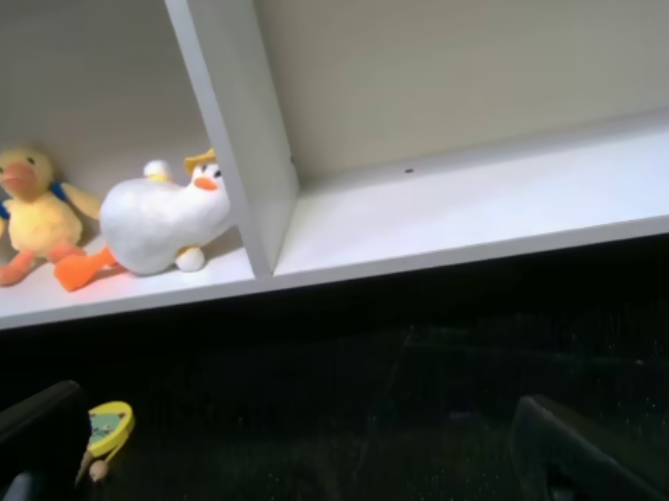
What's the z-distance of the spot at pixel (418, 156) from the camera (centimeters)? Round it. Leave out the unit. 48
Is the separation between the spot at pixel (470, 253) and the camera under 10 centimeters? no
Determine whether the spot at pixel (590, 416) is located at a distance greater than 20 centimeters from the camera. yes
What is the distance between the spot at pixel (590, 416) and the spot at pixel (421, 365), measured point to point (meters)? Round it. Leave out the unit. 0.11
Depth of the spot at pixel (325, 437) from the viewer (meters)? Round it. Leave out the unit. 0.30
